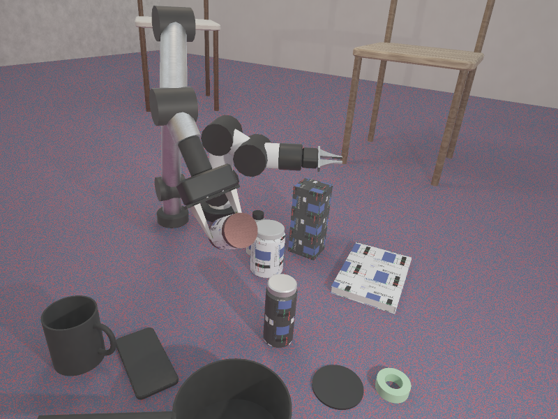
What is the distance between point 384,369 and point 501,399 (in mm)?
211

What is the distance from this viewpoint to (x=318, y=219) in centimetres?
102.6

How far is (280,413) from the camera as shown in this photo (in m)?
0.644

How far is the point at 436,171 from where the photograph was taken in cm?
155.9

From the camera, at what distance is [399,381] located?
2.434ft

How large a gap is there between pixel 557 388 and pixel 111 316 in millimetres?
884

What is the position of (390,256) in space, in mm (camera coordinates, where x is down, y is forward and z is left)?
(126, 1088, -297)

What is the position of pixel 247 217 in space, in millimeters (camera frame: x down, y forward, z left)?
(15, 751, 58)

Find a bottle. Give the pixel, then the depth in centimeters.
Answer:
(234, 231), 73.6 centimeters

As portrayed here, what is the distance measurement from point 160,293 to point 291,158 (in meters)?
0.476

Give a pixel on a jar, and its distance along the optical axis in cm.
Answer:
(280, 310), 75.6 cm

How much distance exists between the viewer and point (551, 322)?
0.925 meters

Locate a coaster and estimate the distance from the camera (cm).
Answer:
(337, 387), 73.0 cm

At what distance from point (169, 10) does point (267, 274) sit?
62.1cm

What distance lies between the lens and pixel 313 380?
2.423 feet

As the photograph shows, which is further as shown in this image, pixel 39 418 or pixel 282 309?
pixel 282 309

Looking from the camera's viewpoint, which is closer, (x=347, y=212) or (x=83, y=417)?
(x=83, y=417)

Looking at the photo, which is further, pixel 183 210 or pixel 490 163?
pixel 490 163

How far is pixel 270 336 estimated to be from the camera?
31.24 inches

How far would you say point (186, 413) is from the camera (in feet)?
2.086
